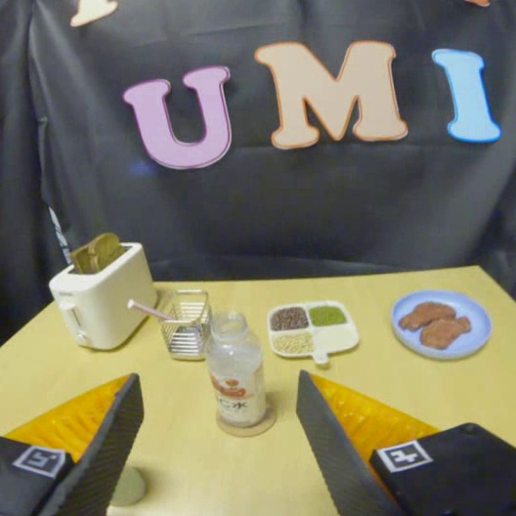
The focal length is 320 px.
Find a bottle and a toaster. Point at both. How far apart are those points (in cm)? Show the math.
Bottle: pixel (236, 369), depth: about 31.0 cm
Toaster: pixel (103, 295), depth: about 55.0 cm
Offset in the image plane: about 24.1 cm
Depth offset = 55.0 - 31.0 = 24.0 cm
Distance = sqrt(offset in the image plane^2 + depth offset^2) = sqrt(24.1^2 + 24.0^2) = 34.0 cm
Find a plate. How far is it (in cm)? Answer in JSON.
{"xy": [441, 323], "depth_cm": 46.3}
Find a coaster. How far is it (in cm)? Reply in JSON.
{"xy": [246, 425], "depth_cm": 35.6}
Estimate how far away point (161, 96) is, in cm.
75.0
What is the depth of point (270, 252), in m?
0.885
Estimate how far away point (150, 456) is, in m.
0.326
